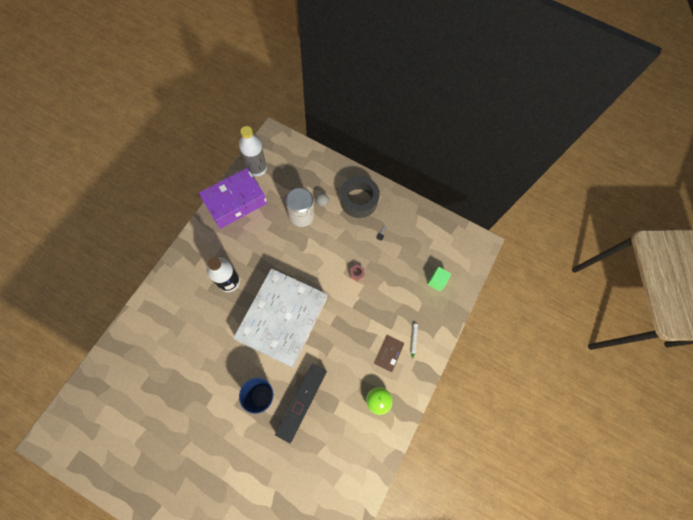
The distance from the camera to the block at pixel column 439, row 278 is 1141 millimetres.
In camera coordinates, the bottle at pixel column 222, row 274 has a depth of 1031 millimetres.
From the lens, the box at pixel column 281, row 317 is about 1073 millimetres away.
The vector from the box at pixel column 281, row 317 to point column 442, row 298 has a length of 449 millimetres.
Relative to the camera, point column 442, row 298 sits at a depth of 1174 millimetres.
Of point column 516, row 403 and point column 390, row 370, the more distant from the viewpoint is point column 516, row 403.
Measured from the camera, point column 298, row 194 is 1132 millimetres away.
